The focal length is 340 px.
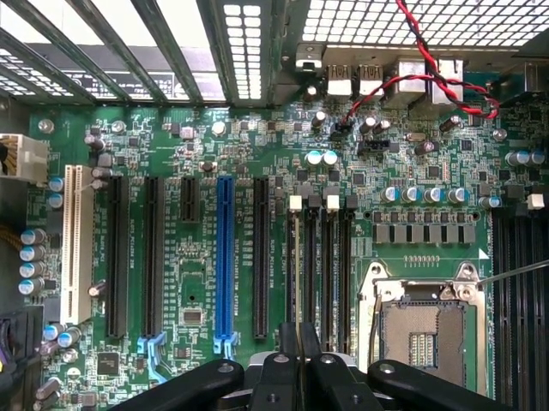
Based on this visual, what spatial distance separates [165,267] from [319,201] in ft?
0.32

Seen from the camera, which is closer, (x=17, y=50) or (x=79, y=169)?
(x=17, y=50)

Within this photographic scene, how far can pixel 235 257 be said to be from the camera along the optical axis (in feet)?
0.65

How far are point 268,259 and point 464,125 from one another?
0.15 m

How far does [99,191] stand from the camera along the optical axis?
0.641ft

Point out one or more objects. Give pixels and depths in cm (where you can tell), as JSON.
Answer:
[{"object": "green motherboard", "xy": [201, 282], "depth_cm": 19.8}, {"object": "ram", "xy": [298, 273]}]

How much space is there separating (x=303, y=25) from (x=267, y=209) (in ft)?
0.32

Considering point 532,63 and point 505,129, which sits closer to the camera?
point 532,63

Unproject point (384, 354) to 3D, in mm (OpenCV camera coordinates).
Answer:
(65, 86, 198)

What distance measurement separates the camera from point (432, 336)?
0.20 metres

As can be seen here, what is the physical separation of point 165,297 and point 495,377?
202 millimetres

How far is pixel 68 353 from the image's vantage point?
0.19 meters

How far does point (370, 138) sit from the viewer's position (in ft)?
0.67

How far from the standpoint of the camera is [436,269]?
0.20m

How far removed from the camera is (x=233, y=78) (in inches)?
6.43

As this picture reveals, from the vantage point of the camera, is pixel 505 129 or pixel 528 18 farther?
pixel 505 129

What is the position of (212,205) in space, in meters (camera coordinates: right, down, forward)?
(-0.036, -0.003, 0.200)

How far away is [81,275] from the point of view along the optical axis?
0.603 feet
